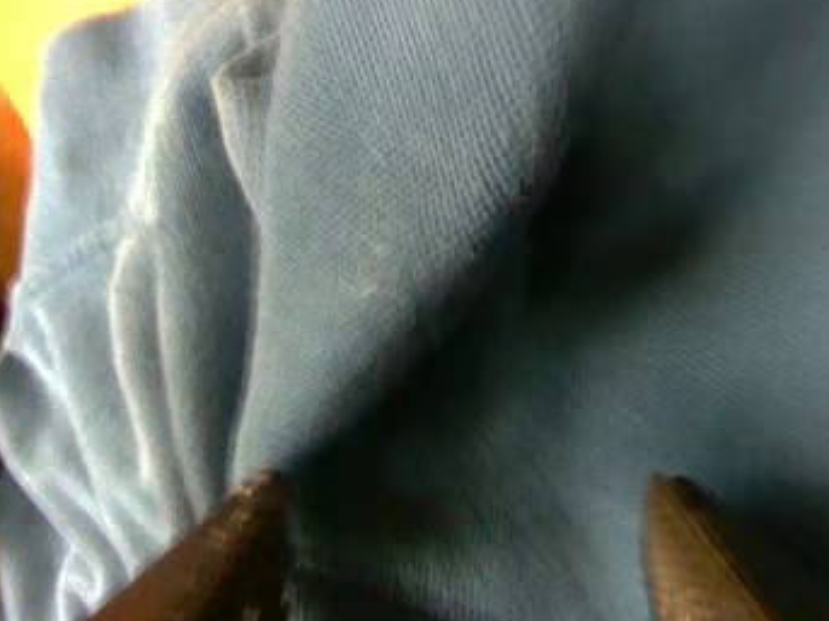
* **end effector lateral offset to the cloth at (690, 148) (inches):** right: 1
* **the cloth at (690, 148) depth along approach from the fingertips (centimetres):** 3
